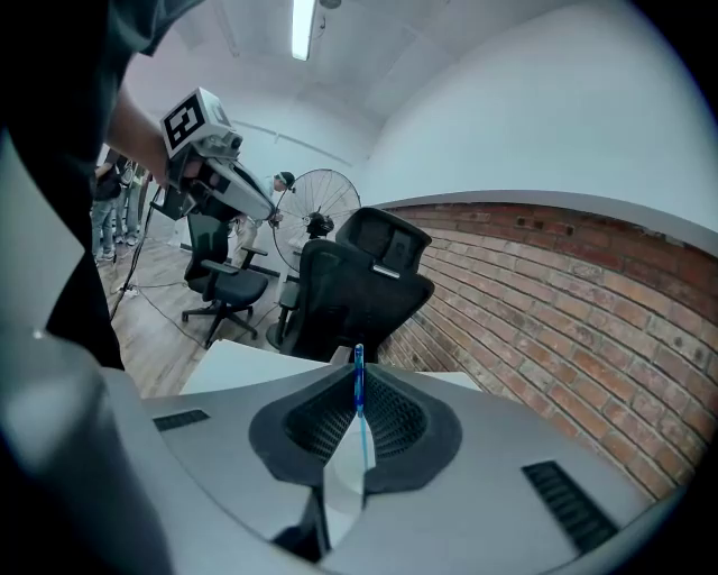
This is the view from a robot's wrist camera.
How far from the spot at pixel [272, 139] is the thin blue stick at [360, 394]? [meters] 3.21m
Is the thin blue stick at [360, 394] nearer the camera than the spot at pixel [387, 173], or is it the reverse? The thin blue stick at [360, 394]
How far away from the viewer does the spot at pixel [206, 326] sit? [meters] 1.14m
How distant is the spot at pixel [316, 162] from the spot at pixel [252, 292]? [meters] 2.24m
In this picture, how far from the camera is the spot at pixel [272, 139]? [meters] 1.94m
Would you say the spot at pixel [331, 164] is behind the spot at pixel [401, 147], depth-wise, from the camera's view? Yes
